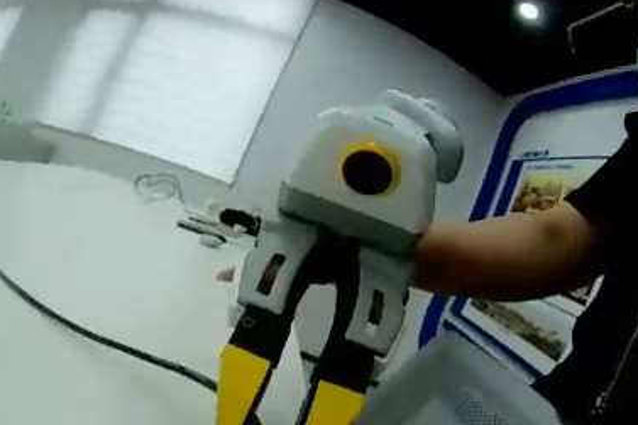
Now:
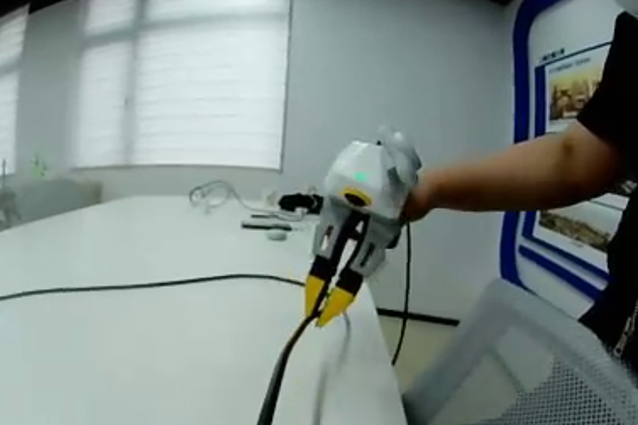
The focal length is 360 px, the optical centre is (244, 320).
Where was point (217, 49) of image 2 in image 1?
[215, 51]
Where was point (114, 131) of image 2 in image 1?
[88, 98]
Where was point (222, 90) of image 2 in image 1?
[204, 92]
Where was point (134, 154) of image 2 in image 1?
[98, 127]
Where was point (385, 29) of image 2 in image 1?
[381, 84]
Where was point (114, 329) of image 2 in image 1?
[19, 282]
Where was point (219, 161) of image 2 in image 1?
[175, 159]
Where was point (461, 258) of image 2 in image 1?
hidden
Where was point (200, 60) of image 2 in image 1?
[195, 56]
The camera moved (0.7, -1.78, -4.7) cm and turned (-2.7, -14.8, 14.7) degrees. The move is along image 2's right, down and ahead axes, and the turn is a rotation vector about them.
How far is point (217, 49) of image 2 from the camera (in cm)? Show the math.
Match in image 1: (215, 51)
Lens distortion: too large to triangulate
Estimated depth ≈ 195.7 cm
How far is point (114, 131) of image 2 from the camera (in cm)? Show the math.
Match in image 1: (88, 98)
Lens distortion: too large to triangulate
Estimated depth ≈ 234.1 cm
